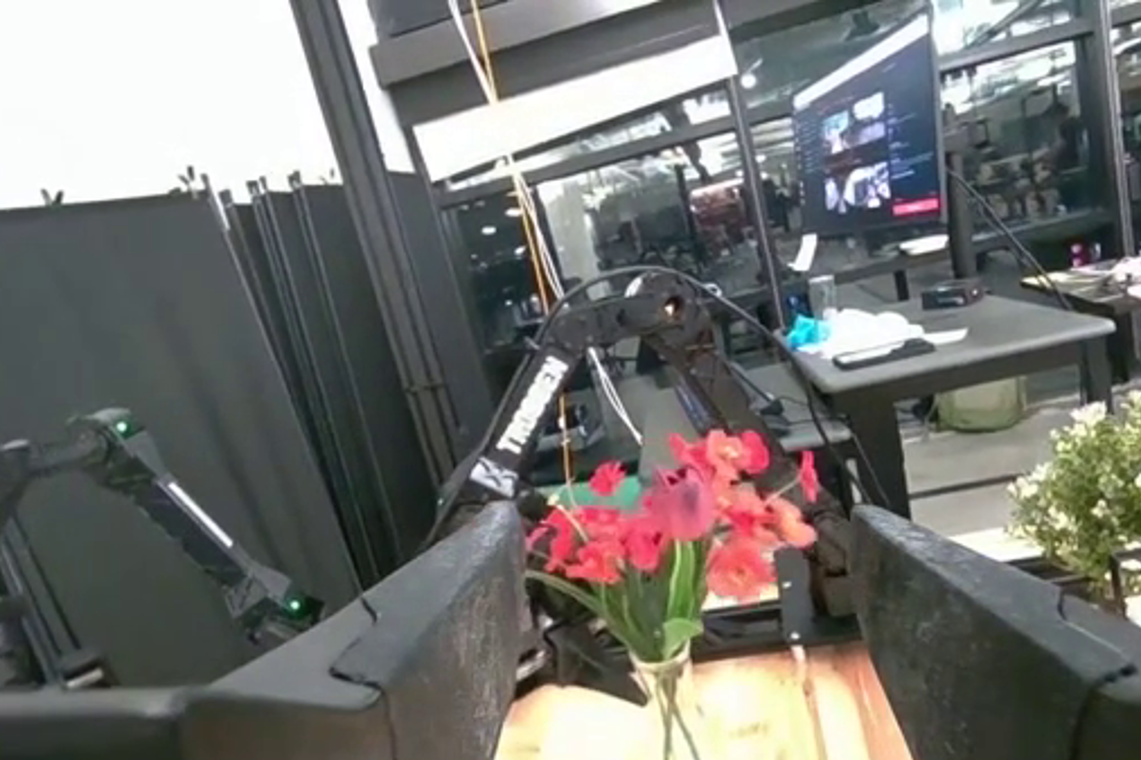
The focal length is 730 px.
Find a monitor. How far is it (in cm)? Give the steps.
Position in the image: (869, 111)
Edges: (861, 54), (878, 229)
Size in the image = √((878 − 861)² + (229 − 54)²) = 176 px
Physical size ≈ 29.9 cm
Distance = focal length × physical size ÷ size in the image = 730 × 29.9 ÷ 176 = 124.0 cm
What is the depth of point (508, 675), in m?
0.094
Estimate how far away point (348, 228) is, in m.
2.781
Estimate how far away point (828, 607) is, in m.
0.748
